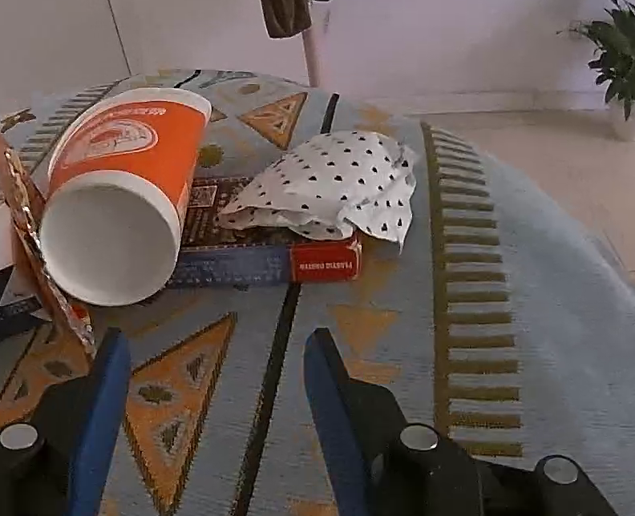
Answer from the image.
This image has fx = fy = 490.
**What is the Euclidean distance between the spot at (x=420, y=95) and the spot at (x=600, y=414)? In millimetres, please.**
about 1769 mm

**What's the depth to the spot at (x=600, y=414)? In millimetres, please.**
about 150 mm

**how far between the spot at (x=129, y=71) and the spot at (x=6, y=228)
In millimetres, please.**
about 1781 mm

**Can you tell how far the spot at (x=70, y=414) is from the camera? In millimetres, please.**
about 81 mm

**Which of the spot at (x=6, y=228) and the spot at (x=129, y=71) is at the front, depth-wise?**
the spot at (x=6, y=228)

